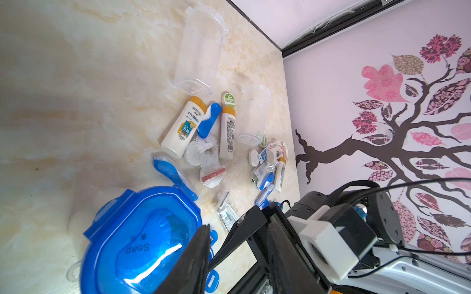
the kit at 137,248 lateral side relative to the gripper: Left.
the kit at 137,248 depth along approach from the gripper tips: 1.2 cm.
